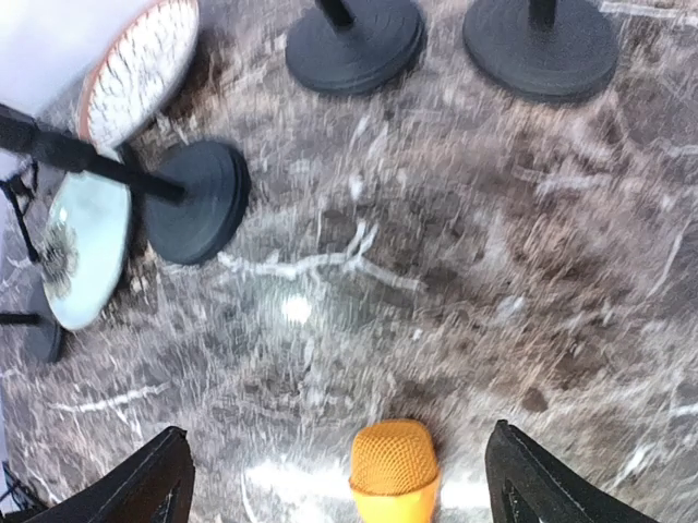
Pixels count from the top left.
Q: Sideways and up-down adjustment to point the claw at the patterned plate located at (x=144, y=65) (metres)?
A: left 0.230 and up 0.142
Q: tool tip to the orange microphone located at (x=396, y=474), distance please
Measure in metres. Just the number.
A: 0.084
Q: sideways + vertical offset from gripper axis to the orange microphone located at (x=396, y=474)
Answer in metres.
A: right 0.027 and down 0.071
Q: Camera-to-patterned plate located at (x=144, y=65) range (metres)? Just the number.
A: 0.357
